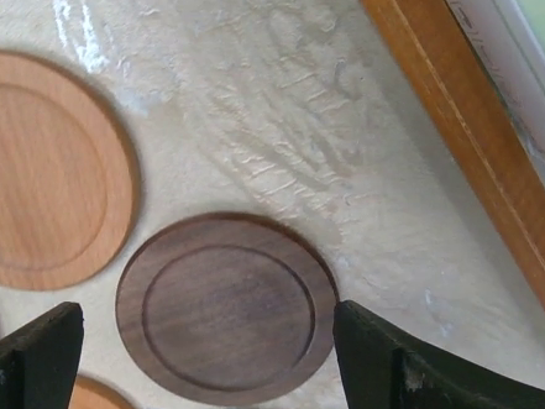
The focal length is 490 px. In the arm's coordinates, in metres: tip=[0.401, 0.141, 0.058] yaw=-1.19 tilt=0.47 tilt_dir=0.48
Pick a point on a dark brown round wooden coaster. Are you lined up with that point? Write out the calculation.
Dark brown round wooden coaster: at (229, 298)
Where the gripper would land: (213, 259)
Gap right in the picture ≈ 0.006 m
Gap up in the picture ≈ -0.017 m
Picture right, in the arm's axes = (cos(yaw), sin(yaw)) = (cos(-1.19), sin(-1.19)) = (0.372, -0.928)
Picture up, in the arm's axes = (-sin(yaw), cos(yaw)) = (0.928, 0.372)
Move = gap right × picture right + gap up × picture up = 0.006 × (0.372, -0.928) + (-0.017) × (0.928, 0.372) = (-0.014, -0.012) m
Goal = tip + move = (0.401, 0.141) + (-0.014, -0.012) = (0.387, 0.129) m
Length of the move = √((-0.014)² + (-0.012)²) = 0.018 m
Lined up (within 0.02 m)? 0.018 < 0.02, so yes
